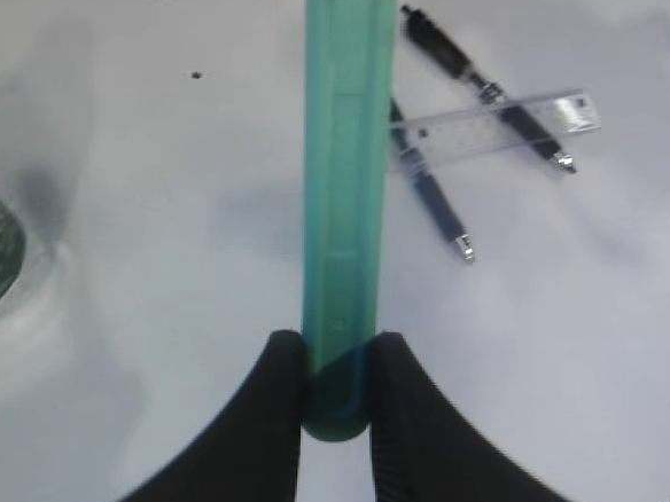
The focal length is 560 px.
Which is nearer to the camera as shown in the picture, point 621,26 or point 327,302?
point 327,302

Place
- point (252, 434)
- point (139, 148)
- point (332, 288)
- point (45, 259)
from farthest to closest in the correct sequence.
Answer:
point (139, 148) → point (45, 259) → point (332, 288) → point (252, 434)

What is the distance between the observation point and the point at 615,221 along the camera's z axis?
323 mm

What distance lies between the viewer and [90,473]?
0.25 m

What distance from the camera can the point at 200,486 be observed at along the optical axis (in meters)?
0.07

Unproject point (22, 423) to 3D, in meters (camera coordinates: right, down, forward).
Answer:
(-0.140, 0.077, 0.256)

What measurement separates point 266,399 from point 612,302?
26.9cm

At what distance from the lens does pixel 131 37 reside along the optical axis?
0.32 metres

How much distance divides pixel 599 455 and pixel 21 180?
0.32 m

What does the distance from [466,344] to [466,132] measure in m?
0.12

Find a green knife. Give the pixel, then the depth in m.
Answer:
(340, 164), 0.096 m

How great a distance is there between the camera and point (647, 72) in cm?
35.8

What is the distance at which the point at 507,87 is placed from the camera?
0.34 meters

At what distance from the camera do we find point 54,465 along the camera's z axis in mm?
253

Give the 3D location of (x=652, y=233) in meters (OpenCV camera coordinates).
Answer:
(0.178, -0.010, 0.323)

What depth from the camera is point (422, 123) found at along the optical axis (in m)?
0.33

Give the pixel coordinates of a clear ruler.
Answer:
(498, 124)

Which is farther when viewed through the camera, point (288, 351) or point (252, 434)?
point (288, 351)

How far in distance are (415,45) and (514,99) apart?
0.07 metres
